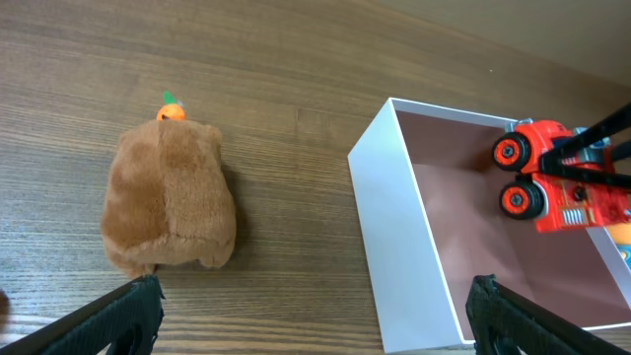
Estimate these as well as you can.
1. I need the 3D location of the plush in the camera's coordinate frame (x right, y down, z forward). What is it in cm?
(-8.2, 1.1, 17.8)
